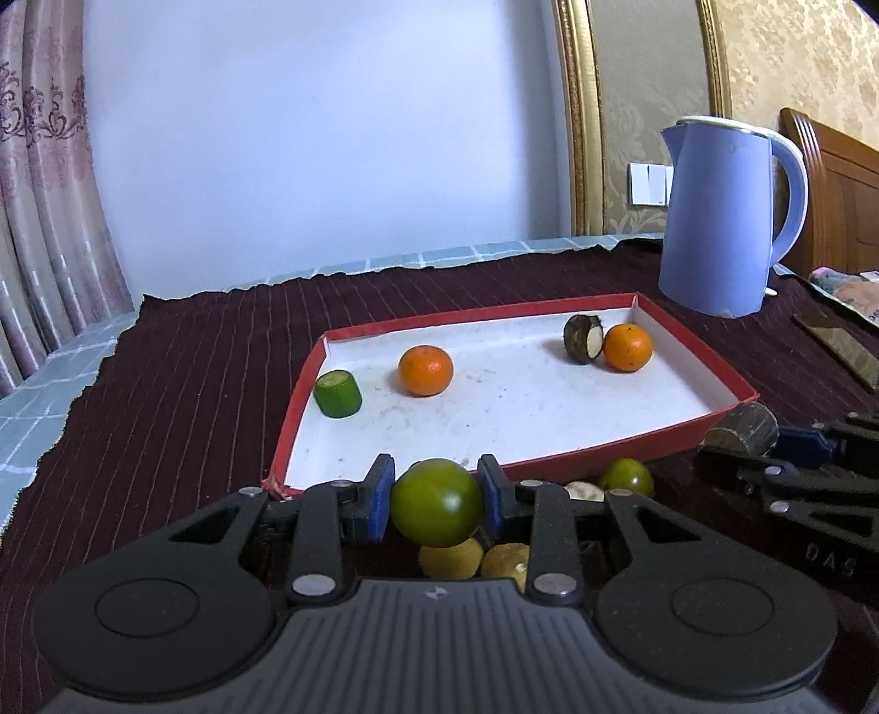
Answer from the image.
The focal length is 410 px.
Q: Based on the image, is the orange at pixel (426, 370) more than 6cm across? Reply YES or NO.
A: NO
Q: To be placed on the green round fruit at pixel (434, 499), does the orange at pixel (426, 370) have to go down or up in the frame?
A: Down
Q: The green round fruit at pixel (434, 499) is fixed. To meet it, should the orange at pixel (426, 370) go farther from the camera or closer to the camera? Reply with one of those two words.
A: Closer
